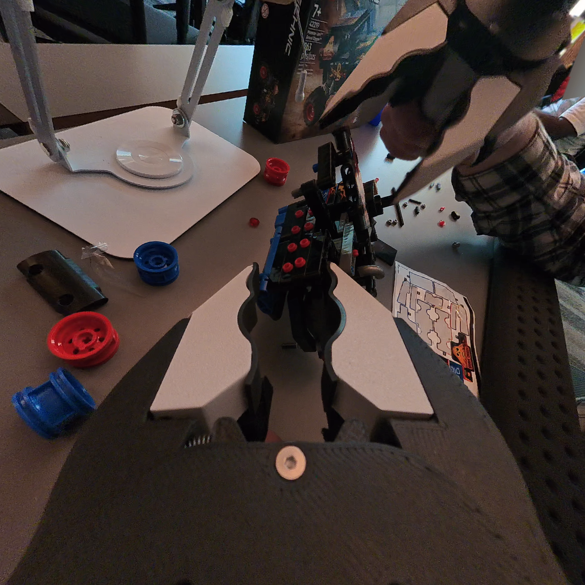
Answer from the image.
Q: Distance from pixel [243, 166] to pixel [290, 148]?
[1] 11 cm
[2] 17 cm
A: [1]
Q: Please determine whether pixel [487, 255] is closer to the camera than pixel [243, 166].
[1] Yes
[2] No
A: [2]
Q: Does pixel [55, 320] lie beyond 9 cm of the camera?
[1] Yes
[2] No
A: [1]
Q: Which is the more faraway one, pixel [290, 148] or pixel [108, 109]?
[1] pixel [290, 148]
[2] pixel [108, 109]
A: [1]
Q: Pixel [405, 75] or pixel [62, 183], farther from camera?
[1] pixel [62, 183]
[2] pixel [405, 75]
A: [1]
